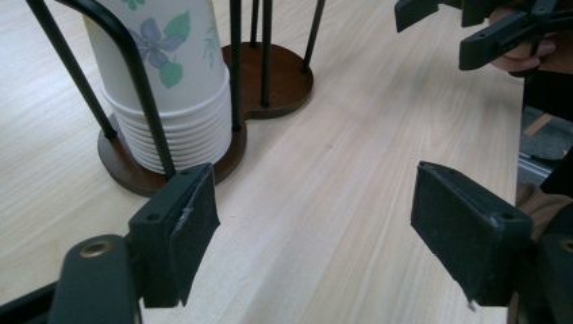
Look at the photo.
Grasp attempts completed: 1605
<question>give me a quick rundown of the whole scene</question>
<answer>A stack of white floral-print cups stands in a holder with a dark brown base and black rods, on a light wood-grain surface. Two dark gripper jaws reach in from the bottom left and right, and part of another black gripper-like device is near a hand at the top right.</answer>
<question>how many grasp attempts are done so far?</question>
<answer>1605 grasp attempts have been completed.</answer>
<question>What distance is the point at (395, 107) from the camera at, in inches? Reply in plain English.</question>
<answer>Maybe 11.3 inches.</answer>
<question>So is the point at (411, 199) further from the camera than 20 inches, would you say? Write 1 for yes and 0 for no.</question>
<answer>0</answer>
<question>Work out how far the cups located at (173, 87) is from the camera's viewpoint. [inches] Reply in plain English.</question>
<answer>I'd say 5.8 inches.</answer>
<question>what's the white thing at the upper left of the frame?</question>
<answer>It's a stack of white disposable cups with a floral print.</answer>
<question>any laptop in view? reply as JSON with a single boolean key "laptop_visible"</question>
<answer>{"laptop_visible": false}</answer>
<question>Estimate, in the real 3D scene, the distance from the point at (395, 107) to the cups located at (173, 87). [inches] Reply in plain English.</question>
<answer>Around 8.5 inches, point to point.</answer>
